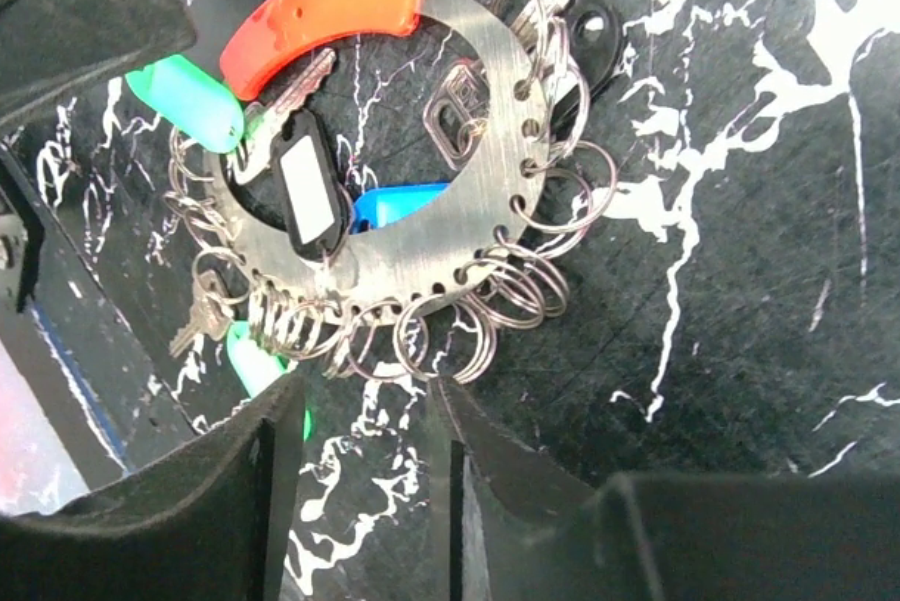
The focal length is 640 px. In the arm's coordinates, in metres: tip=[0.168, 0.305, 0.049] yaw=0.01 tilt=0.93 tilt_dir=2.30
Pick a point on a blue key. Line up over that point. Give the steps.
Blue key: at (387, 203)
Spot straight below the gripper: (448, 355)
Gap right in the image ≈ -0.014 m
Gap up in the image ≈ 0.041 m
Image right, in the arm's axes = (cos(yaw), sin(yaw)) = (cos(0.01), sin(0.01)) = (1.000, 0.010)
Image up, in the arm's axes = (-sin(yaw), cos(yaw)) = (-0.010, 1.000)
Move = gap right * image right + gap up * image up = -0.014 * (1.000, 0.010) + 0.041 * (-0.010, 1.000) = (-0.014, 0.041) m
Goal = tip + move = (0.168, 0.305) + (-0.014, 0.041) = (0.154, 0.346) m
Length of the move = sqrt((-0.014)^2 + 0.041^2) = 0.043 m
Lined up before moving (within 0.02 m)? 0.043 >= 0.02, so no
